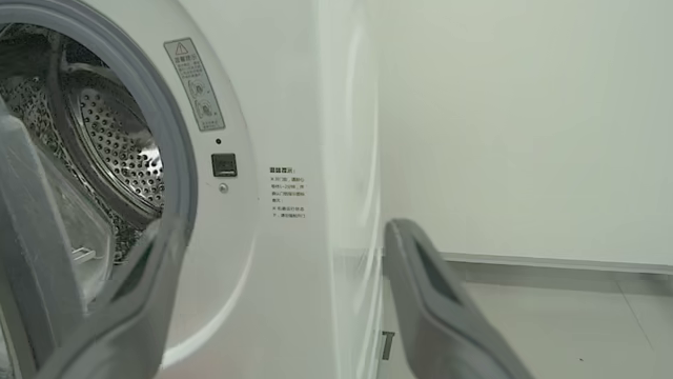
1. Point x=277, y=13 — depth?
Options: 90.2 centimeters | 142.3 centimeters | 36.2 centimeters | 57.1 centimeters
36.2 centimeters
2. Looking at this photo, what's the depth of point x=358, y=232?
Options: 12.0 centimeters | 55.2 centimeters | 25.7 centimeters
55.2 centimeters
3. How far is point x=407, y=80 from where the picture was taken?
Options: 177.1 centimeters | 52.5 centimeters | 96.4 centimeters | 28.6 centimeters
96.4 centimeters
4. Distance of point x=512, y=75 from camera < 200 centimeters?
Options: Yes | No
Yes
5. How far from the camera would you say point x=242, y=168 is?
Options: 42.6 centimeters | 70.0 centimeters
42.6 centimeters
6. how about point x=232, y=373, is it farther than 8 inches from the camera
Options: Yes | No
Yes
